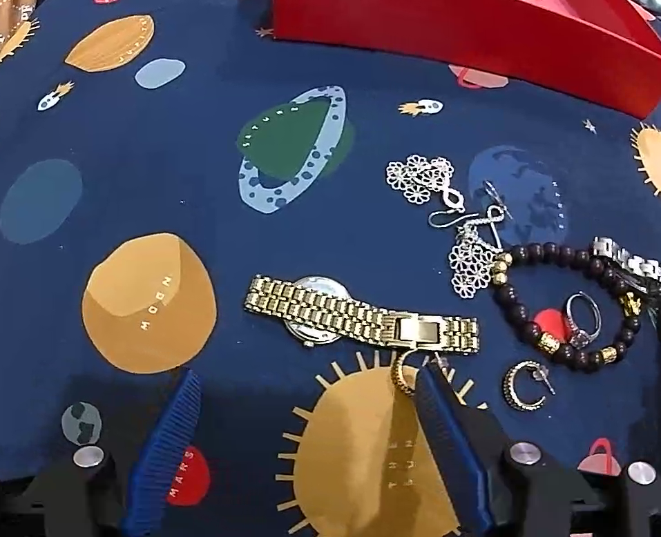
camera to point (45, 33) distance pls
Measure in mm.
191 millimetres
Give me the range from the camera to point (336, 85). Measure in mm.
182 millimetres
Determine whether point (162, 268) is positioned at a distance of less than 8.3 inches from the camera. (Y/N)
Y
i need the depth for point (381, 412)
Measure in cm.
12.5 centimetres
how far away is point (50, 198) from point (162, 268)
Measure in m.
0.062 metres
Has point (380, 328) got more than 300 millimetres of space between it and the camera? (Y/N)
N
